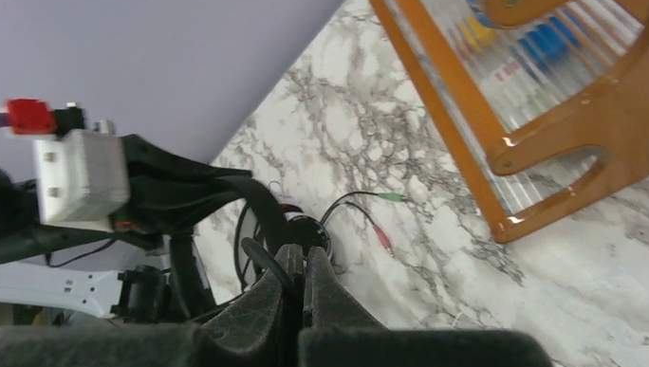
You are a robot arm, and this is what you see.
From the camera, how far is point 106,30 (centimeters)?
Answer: That's 64.7 centimeters.
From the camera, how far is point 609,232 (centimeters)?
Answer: That's 37.5 centimeters.
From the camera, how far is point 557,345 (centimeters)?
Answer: That's 36.8 centimeters.
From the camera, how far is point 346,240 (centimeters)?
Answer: That's 55.6 centimeters.
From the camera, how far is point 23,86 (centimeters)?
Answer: That's 63.9 centimeters.
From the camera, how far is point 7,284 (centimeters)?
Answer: That's 50.4 centimeters.
